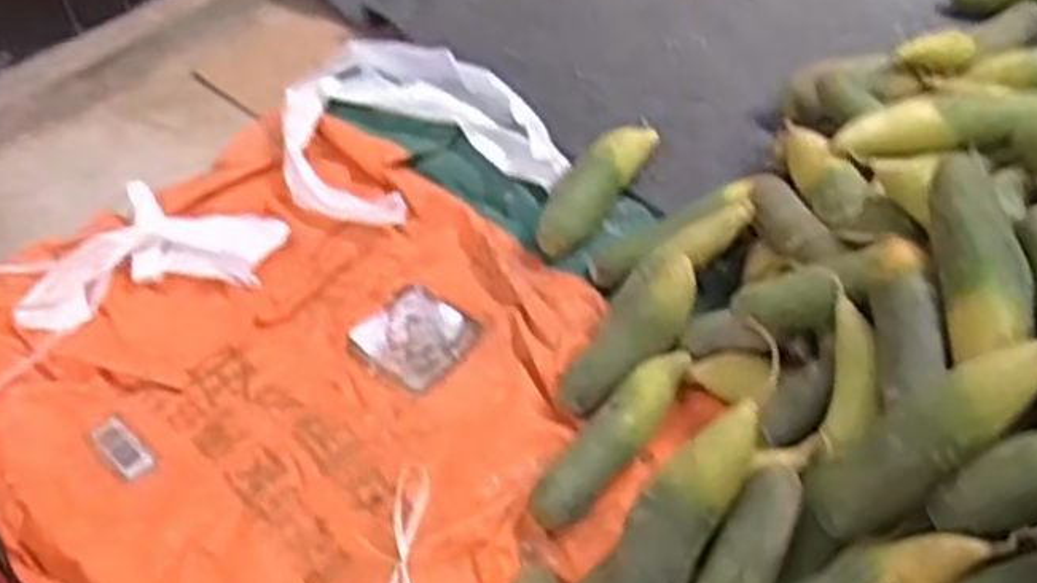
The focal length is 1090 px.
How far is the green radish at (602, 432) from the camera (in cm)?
99.6
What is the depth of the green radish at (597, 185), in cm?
122.9
